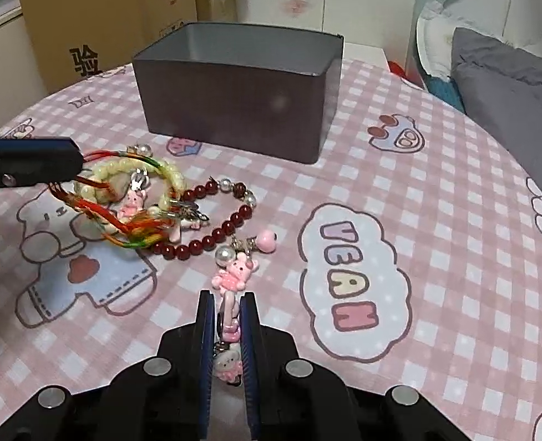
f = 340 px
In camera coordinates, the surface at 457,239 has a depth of 19 centimeters.
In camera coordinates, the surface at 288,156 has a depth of 24 centimeters.
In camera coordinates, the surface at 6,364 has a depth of 13 centimeters.
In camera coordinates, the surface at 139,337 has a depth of 15 centimeters.
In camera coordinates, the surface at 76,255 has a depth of 18 centimeters.
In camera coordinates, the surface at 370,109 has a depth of 29 centimeters.
